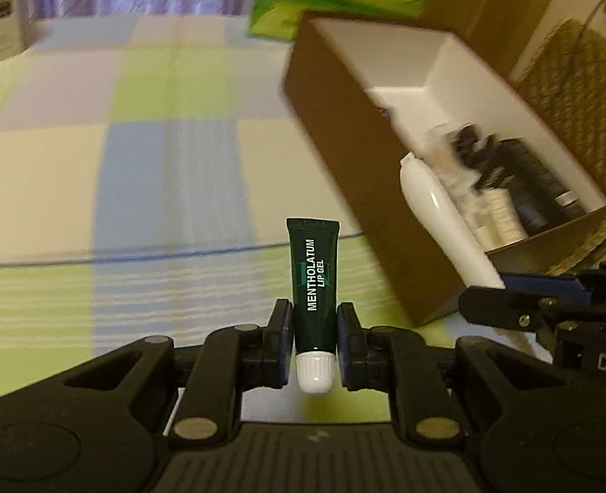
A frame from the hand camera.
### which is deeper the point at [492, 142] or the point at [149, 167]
point at [492, 142]

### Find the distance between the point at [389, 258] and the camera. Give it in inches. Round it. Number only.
14

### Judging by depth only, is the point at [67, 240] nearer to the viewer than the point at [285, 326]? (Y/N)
N

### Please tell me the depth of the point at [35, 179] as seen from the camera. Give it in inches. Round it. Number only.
13

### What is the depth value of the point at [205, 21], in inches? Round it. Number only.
23

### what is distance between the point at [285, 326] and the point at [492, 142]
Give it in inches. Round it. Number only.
18

